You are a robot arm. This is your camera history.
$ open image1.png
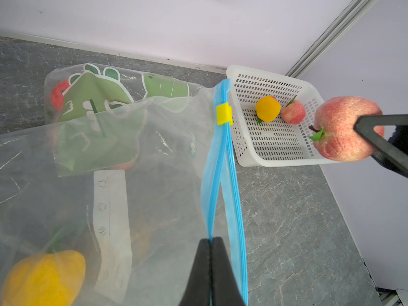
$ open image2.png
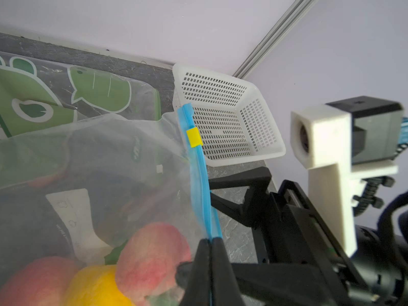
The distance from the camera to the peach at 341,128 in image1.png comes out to 6.8 inches.
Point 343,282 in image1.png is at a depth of 16.7 inches.
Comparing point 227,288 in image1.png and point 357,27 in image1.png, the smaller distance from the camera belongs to point 227,288 in image1.png.
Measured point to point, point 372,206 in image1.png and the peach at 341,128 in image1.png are 20.0 inches apart.
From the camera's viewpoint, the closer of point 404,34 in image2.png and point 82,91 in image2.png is point 82,91 in image2.png.
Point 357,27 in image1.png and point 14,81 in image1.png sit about 35.1 inches from each other.
